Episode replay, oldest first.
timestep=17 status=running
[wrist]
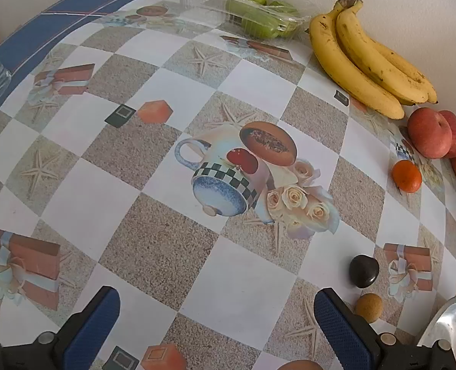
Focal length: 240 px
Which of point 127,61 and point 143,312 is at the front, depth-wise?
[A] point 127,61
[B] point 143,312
B
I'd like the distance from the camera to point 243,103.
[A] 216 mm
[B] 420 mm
A
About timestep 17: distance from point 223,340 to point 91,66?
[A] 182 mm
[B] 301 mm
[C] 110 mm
B
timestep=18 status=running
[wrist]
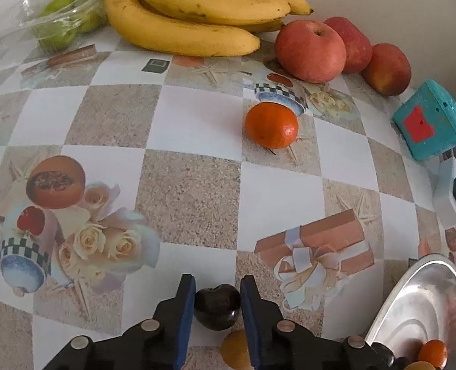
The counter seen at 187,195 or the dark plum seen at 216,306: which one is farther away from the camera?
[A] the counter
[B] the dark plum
A
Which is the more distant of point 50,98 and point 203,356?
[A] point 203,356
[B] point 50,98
B
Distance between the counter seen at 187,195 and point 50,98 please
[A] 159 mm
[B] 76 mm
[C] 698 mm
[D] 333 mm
A
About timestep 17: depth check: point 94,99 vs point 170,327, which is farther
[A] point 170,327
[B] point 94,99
B
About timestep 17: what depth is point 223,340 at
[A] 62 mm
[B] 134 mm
B
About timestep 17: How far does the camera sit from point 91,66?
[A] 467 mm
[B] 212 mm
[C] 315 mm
B
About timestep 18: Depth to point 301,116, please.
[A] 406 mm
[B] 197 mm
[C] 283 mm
B
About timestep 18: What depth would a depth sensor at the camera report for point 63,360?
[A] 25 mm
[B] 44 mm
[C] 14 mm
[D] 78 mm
B
